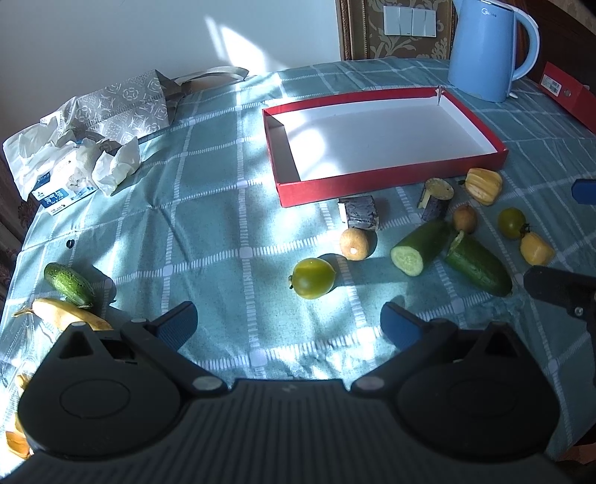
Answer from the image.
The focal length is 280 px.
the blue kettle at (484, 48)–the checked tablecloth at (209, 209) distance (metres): 0.591
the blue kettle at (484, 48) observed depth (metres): 0.350
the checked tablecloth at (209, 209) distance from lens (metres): 0.316
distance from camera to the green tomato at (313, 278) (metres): 0.221
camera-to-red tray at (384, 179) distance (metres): 0.282
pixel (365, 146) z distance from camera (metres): 0.349
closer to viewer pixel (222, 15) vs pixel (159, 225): pixel (159, 225)
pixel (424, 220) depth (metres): 0.271
